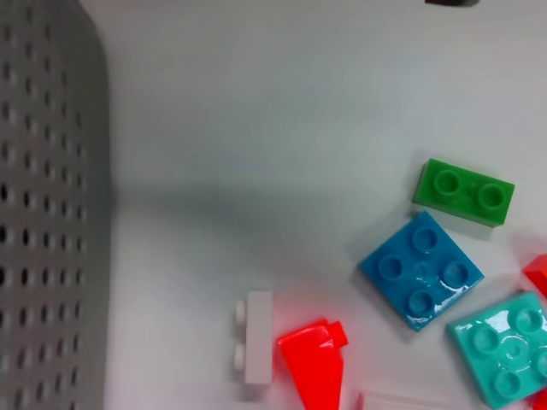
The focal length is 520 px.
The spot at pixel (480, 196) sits 0.18 m from the camera.
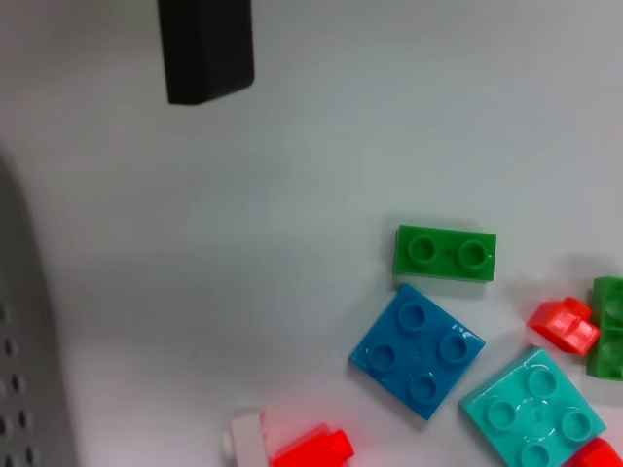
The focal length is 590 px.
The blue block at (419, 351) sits 0.19 m from the camera.
